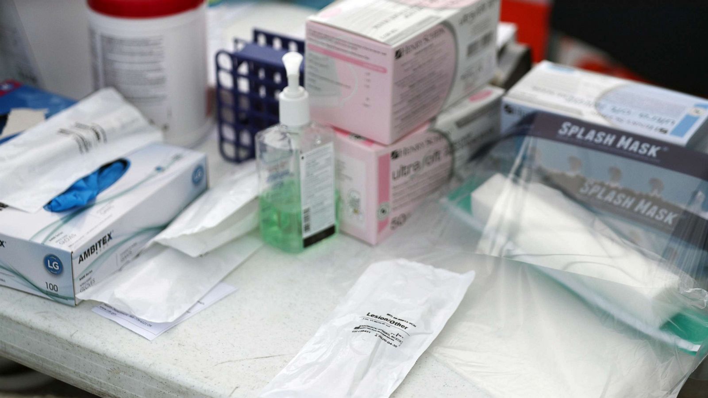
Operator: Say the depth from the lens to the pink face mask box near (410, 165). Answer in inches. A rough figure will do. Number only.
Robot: 35
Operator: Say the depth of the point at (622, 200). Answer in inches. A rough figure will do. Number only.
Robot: 34
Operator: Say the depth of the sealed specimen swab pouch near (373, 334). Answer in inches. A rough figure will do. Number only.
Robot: 30
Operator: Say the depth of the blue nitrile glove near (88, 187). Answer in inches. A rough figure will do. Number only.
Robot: 33
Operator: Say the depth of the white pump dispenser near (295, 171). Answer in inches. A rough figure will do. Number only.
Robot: 34
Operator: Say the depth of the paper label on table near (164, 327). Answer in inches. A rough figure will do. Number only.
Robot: 31
